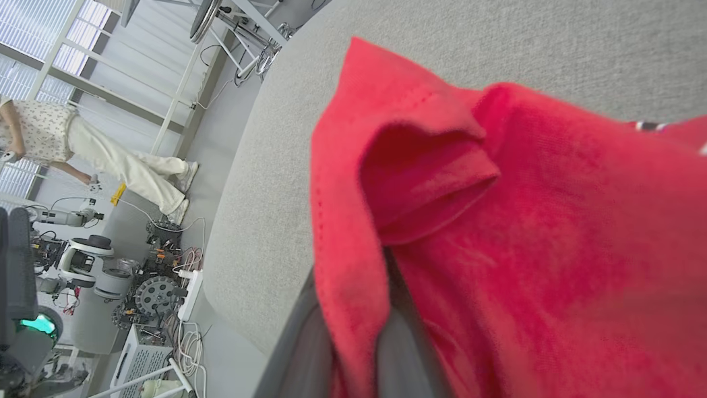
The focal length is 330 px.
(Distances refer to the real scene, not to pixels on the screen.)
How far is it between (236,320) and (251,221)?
0.128m

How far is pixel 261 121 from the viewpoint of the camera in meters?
0.537

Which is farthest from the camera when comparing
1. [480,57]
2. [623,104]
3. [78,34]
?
[78,34]

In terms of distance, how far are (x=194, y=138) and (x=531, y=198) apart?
341.4 centimetres

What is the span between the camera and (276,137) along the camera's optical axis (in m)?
0.452

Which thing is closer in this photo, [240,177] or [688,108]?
[688,108]

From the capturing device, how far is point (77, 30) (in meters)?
2.524

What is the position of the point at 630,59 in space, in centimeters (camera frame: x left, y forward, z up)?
(-12.6, 15.2, 6.4)

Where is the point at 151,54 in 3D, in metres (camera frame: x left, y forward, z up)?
(1.799, 2.865, 1.282)

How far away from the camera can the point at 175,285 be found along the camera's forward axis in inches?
71.32

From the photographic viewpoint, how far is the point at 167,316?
182.6 centimetres

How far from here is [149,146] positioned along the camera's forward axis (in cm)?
292.4

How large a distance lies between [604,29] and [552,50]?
0.024 metres

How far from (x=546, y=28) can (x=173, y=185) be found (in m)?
2.738

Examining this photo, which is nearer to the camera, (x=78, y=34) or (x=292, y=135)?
(x=292, y=135)

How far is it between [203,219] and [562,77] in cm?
224.0

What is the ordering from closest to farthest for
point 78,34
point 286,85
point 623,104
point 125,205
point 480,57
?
point 623,104 → point 480,57 → point 286,85 → point 125,205 → point 78,34

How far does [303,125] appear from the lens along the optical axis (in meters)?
0.396

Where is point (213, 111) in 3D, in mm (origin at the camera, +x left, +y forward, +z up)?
(1268, 2969, 791)

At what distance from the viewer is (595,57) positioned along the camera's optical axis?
0.164 meters

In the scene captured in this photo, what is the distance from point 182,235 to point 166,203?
257 mm

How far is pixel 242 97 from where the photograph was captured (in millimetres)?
2324

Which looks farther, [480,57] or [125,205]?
[125,205]
